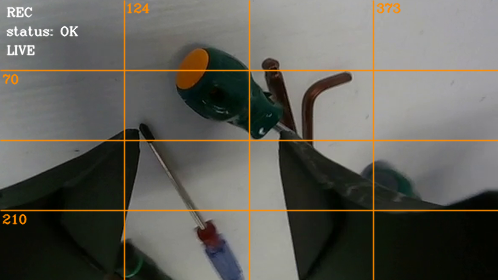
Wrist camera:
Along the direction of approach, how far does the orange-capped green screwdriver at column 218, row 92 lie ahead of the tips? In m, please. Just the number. 0.022
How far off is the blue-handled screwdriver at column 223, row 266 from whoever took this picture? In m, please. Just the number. 0.252
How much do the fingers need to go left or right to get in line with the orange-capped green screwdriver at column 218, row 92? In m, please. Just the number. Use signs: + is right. 0.005
